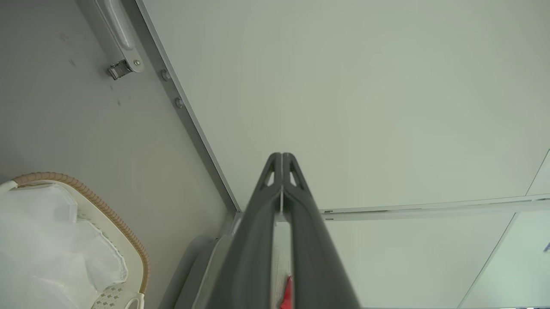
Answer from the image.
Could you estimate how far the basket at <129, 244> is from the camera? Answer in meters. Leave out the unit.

0.386

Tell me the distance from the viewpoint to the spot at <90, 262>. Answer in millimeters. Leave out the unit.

376

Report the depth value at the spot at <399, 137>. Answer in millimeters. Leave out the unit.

649

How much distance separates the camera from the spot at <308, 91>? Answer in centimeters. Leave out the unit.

61.8

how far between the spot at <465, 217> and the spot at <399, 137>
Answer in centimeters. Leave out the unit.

47.3

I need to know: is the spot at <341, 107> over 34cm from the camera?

Yes.

